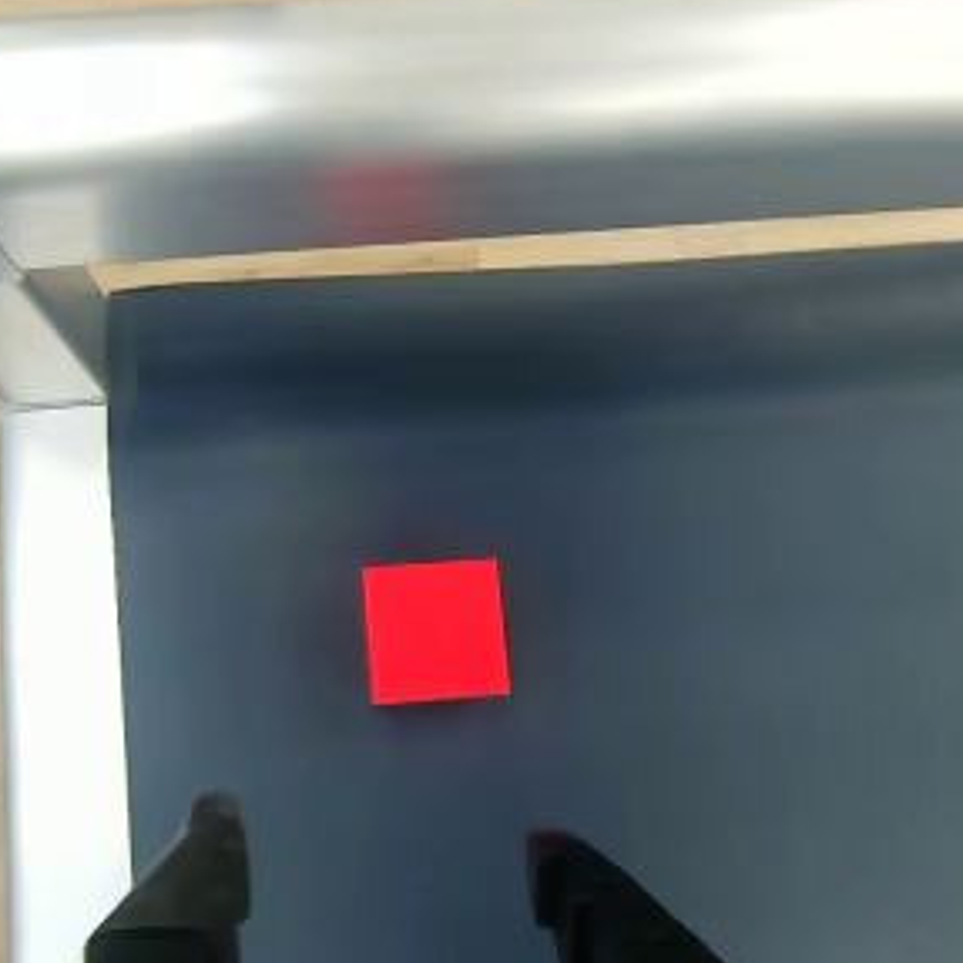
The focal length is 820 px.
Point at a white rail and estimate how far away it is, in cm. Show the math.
Location: (52, 635)
Opposite edges: (7, 776), (125, 772)
Apparent size = √((125 − 7)² + (776 − 772)²) = 118 px
Real size ≈ 3.0 cm
Distance from the camera = focal length × real size ÷ apparent size = 820 × 3.0 ÷ 118 = 20.8 cm
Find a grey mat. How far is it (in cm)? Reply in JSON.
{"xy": [941, 662], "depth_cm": 21.6}
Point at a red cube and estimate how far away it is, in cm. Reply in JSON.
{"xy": [434, 635], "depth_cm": 18.1}
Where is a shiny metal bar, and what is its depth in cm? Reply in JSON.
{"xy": [676, 95], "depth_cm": 13.2}
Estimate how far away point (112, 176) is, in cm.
13.4
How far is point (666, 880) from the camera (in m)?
0.206
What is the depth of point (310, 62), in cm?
12.6
